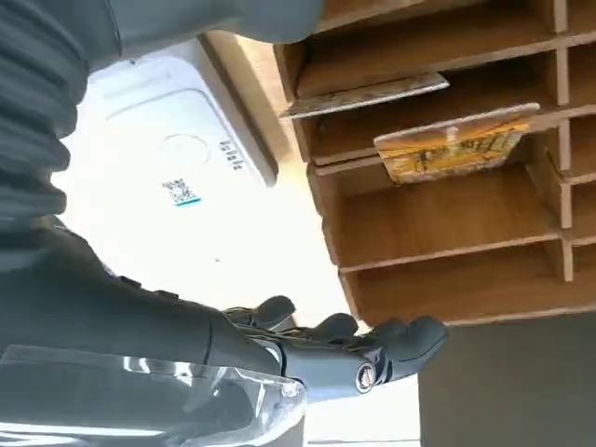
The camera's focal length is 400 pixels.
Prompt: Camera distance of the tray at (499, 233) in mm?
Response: 173mm

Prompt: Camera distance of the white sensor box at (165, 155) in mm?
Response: 274mm

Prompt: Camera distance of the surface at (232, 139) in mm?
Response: 259mm

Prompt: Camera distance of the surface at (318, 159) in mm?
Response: 174mm

